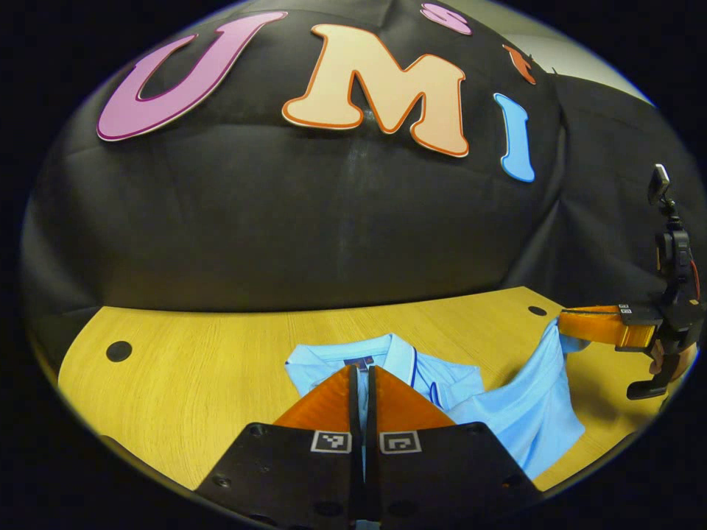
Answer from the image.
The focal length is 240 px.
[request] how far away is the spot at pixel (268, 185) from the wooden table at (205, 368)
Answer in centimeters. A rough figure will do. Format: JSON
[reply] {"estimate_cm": 29}
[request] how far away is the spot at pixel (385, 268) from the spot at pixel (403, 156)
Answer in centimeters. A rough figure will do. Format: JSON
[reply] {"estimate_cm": 22}
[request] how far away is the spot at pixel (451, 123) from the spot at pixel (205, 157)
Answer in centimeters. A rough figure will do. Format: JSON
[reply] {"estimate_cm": 41}
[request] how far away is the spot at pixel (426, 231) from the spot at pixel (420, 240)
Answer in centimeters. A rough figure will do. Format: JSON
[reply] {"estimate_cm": 2}
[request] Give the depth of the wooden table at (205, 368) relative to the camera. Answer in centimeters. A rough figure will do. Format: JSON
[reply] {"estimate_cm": 22}
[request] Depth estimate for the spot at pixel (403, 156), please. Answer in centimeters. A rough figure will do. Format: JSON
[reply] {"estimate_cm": 34}
